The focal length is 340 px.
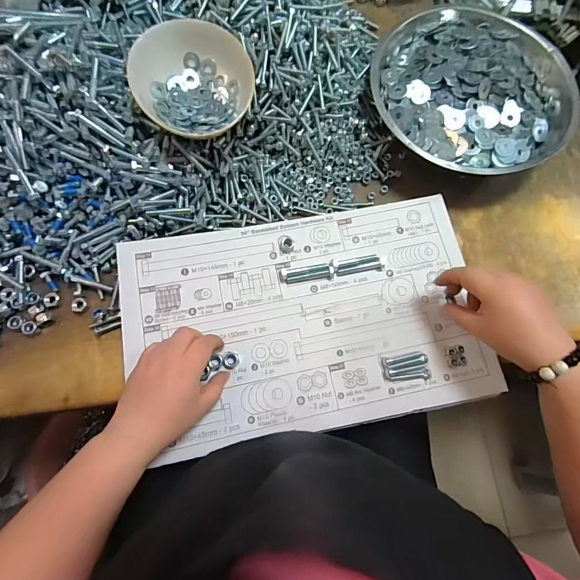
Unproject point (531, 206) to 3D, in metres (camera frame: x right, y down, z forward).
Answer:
(0.327, -0.113, 0.454)

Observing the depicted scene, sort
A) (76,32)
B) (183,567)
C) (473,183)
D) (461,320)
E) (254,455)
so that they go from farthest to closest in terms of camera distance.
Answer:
(473,183)
(76,32)
(461,320)
(254,455)
(183,567)

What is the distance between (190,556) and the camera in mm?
170

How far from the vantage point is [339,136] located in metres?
0.431

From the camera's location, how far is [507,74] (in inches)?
16.50

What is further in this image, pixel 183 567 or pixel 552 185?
pixel 552 185

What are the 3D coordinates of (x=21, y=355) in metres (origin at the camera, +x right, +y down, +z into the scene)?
(-0.296, 0.072, 0.369)

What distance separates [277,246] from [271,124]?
0.513ft

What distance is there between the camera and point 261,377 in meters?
0.358

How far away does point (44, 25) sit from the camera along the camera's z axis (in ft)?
1.321

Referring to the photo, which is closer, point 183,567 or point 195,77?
point 183,567

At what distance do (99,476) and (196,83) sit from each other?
0.431 meters

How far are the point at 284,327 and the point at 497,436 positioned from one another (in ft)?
3.349

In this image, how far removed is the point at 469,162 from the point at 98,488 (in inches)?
19.97

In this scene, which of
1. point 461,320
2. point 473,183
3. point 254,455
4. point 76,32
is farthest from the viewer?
point 473,183

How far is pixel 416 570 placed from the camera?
0.176 m

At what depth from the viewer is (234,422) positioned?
13.48 inches

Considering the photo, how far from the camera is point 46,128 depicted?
0.360 meters

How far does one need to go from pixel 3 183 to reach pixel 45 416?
746mm

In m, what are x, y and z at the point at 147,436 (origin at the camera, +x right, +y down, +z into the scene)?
(-0.118, 0.120, 0.276)

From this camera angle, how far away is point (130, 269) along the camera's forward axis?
0.375 m

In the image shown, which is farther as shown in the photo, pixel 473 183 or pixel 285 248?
pixel 473 183

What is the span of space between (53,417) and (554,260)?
3.697 feet
